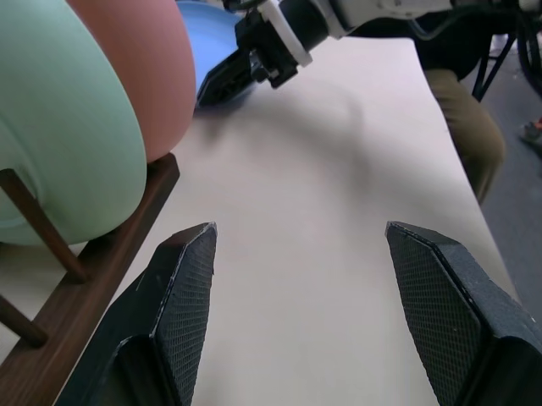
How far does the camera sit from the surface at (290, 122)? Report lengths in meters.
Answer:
0.349 meters
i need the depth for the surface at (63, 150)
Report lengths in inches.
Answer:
5.4 inches
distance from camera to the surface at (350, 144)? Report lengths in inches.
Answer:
12.6 inches
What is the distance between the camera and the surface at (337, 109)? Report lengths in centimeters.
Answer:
36.8 centimeters
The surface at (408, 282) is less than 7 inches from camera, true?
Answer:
yep
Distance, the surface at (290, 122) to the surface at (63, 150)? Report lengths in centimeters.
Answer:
24.5 centimeters
